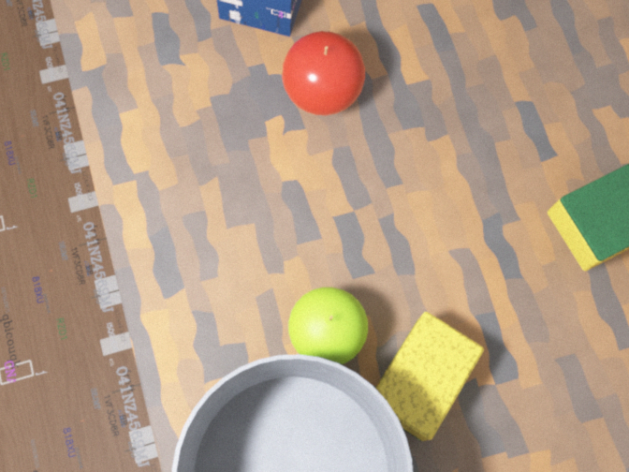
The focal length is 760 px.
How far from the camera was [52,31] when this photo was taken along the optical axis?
167.9 cm

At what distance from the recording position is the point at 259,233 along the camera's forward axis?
68.8 centimetres

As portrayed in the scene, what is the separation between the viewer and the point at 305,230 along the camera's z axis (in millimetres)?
691

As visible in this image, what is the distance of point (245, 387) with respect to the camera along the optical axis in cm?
63.5

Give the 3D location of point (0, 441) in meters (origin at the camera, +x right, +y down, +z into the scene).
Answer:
(-0.587, 0.384, 1.421)

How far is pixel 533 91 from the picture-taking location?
2.436ft

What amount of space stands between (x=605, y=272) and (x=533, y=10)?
0.274 metres

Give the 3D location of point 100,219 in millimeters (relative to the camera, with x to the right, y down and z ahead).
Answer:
(-437, -33, 1557)

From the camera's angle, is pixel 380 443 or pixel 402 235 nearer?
pixel 380 443

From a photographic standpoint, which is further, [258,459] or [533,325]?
[533,325]

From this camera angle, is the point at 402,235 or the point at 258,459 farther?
the point at 402,235

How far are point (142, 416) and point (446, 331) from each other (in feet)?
3.153

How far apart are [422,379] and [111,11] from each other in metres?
0.461

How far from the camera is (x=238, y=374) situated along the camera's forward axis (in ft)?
1.837

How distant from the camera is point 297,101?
2.260ft

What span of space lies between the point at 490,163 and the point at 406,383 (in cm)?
23.1

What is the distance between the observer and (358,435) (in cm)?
63.6

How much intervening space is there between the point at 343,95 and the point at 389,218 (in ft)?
0.388

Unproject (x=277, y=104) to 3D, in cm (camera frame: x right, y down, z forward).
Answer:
(-3.5, -12.5, 72.7)

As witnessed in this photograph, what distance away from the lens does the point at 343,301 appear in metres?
0.616

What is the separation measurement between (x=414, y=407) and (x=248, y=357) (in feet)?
0.483
